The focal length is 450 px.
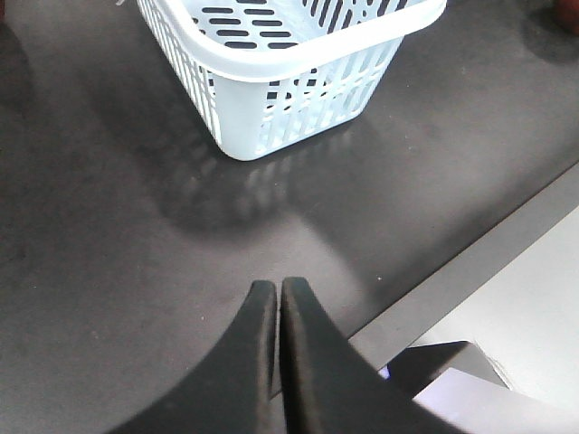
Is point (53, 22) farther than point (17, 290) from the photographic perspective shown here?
Yes

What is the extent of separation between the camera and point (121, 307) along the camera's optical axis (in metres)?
0.328

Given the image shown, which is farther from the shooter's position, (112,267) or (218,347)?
(112,267)

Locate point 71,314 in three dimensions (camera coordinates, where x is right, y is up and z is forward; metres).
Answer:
(-0.152, -0.084, 0.323)

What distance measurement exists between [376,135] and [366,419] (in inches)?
15.17

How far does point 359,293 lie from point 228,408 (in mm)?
297

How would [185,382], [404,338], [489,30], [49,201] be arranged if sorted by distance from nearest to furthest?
[185,382], [404,338], [49,201], [489,30]

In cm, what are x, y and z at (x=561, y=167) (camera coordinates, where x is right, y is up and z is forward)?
(25.8, 2.8, 42.5)

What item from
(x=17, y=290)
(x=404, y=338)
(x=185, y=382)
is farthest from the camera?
(x=17, y=290)

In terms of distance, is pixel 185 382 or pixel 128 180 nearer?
pixel 185 382

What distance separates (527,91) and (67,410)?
1.635 ft

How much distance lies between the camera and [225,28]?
0.464 metres

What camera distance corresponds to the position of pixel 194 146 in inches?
15.81

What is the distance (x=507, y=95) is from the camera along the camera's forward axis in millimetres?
466

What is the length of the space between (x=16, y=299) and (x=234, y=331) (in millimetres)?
302

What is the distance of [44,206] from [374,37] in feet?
0.925

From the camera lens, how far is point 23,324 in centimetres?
31.6

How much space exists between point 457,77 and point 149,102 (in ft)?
1.027

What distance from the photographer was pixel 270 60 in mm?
260

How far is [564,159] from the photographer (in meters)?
0.430

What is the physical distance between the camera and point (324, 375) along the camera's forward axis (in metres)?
0.073

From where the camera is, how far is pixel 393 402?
66 millimetres

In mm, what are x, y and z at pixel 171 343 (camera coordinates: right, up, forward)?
(-80, -103, 320)
